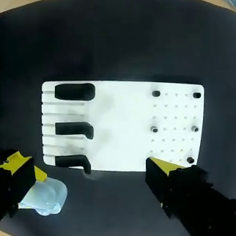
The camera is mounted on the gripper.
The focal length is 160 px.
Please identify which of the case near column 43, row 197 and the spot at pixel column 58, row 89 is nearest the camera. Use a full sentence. In this photo, of the case near column 43, row 197 and the spot at pixel column 58, row 89, the one closer to the camera is the case near column 43, row 197.
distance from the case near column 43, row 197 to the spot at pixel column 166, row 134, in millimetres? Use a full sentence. As the crow flies, the case near column 43, row 197 to the spot at pixel column 166, row 134 is 218 mm.
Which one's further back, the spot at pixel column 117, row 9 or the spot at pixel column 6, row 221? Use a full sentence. Looking at the spot at pixel column 117, row 9 and the spot at pixel column 6, row 221, the one further back is the spot at pixel column 6, row 221.
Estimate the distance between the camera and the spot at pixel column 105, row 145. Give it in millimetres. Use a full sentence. Looking through the camera, the spot at pixel column 105, row 145 is about 263 mm away.
